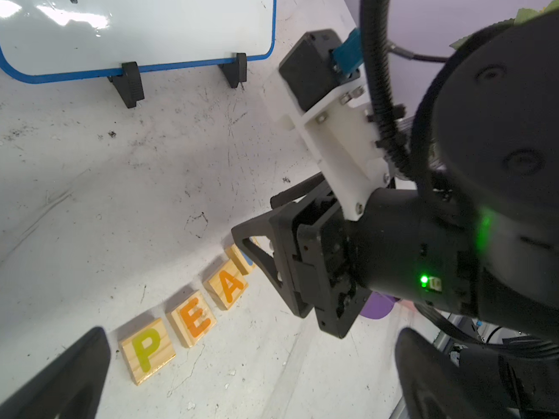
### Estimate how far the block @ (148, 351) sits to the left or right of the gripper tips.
left: 77 millimetres

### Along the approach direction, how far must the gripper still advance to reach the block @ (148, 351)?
69 millimetres

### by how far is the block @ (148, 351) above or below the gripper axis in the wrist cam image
down: 104 millimetres

